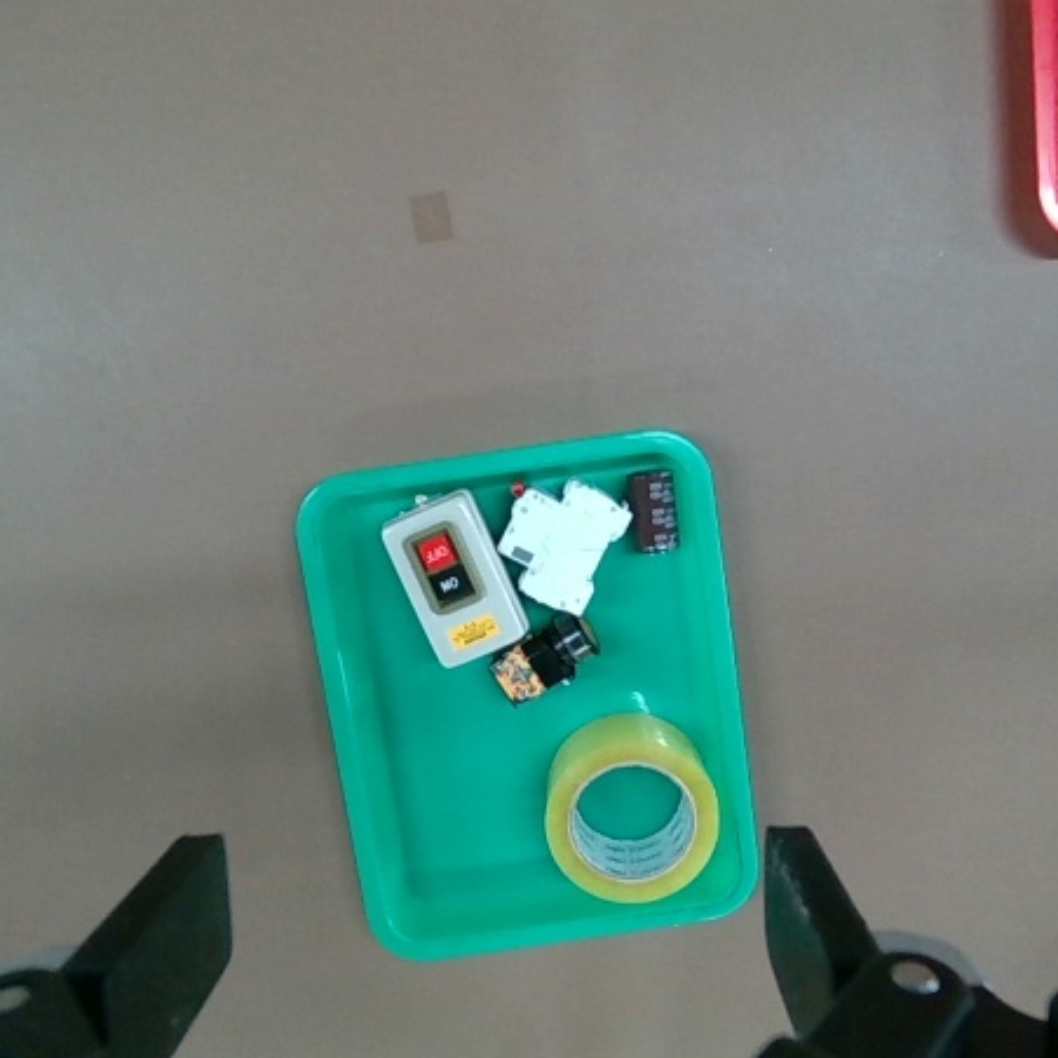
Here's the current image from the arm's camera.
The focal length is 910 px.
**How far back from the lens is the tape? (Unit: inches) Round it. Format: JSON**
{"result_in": 22}

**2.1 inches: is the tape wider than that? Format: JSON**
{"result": true}

